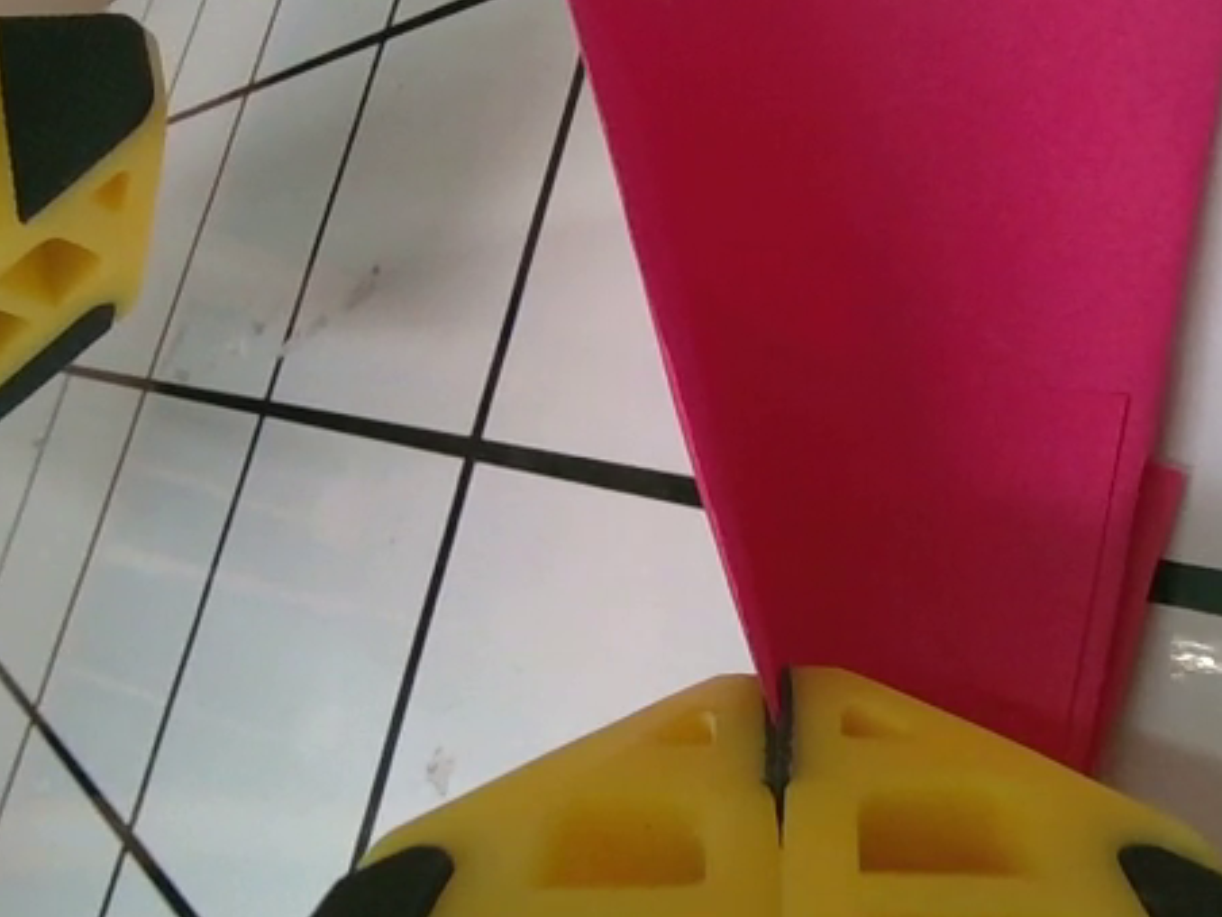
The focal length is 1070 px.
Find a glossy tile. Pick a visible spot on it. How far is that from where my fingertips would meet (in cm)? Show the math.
Where the fingertips would meet: at (782, 733), depth ≈ 9.3 cm
Glossy tile: at (409, 293), depth ≈ 22.2 cm
Ahead = object depth − fingertip depth = 22.2 − 9.3 = 12.9 cm
Right of the fingertips ≈ -7.5 cm
Down from the fingertips ≈ -4.4 cm
Straight-line distance = √(ahead² + right² + down²) = √(12.9² + (-7.5)² + (-4.4)²) = 15.6 cm
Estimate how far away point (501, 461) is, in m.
0.180
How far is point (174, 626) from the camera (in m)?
0.257
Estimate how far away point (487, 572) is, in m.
0.173
